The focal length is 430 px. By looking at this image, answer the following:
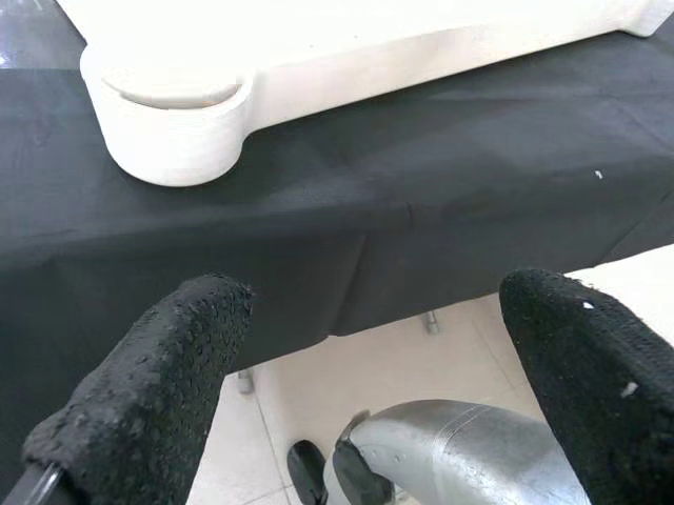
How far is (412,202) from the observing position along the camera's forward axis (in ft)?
0.761

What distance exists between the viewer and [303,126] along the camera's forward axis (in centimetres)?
24.1

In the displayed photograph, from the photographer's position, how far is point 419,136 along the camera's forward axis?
0.826ft

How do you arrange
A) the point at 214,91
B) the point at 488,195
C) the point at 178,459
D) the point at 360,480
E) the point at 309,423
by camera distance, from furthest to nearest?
the point at 309,423 > the point at 360,480 > the point at 488,195 > the point at 214,91 > the point at 178,459

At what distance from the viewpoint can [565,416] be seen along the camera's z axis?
3.07 inches

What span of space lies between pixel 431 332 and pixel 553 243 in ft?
2.418

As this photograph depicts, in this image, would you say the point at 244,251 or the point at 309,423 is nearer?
the point at 244,251

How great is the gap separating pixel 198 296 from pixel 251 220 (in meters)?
0.122

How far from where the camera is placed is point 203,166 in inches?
7.54

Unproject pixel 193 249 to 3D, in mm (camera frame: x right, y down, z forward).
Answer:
(-66, -1, 195)

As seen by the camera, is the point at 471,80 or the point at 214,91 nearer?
the point at 214,91

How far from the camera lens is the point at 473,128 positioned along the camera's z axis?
264mm

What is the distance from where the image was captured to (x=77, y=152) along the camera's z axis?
19.7cm

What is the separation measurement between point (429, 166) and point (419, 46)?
0.229 ft

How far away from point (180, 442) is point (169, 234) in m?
0.136

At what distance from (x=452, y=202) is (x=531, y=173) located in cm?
5.8

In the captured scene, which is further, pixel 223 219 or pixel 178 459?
pixel 223 219

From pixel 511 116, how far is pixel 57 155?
258 millimetres

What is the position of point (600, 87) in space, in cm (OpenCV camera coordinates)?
(19.4, -12.1, 31.4)

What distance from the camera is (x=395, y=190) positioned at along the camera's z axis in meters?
0.231

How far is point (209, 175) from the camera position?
198mm

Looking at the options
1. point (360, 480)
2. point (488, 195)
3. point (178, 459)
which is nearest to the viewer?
point (178, 459)

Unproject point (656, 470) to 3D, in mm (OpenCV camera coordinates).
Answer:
(45, 31, 61)
